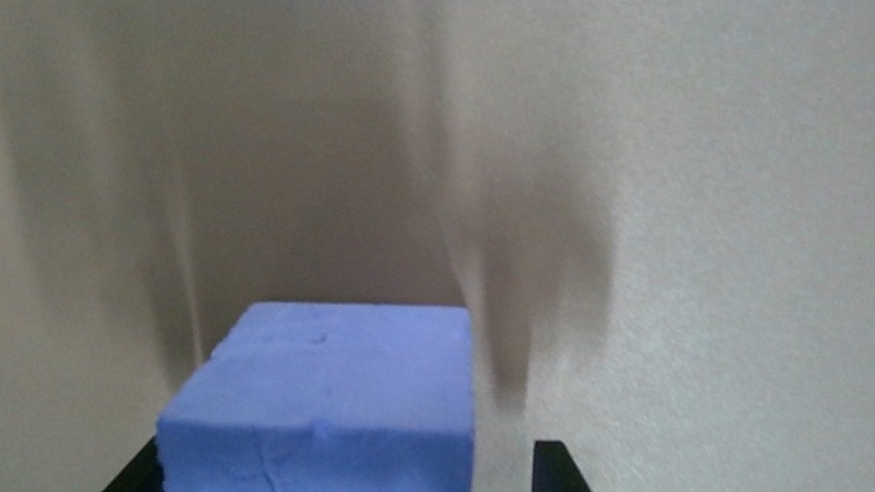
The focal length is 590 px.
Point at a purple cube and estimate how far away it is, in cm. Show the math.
Position in the image: (320, 460)
Opposite edges: (159, 454), (472, 454)
Size in the image = 472 - 159 = 313 px
Physical size ≈ 6.0 cm
Depth = focal length × physical size / size in the image = 590 × 6.0 / 313 = 11.3 cm
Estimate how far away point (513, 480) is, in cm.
17.0
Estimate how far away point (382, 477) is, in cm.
10.8
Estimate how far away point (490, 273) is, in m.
0.153
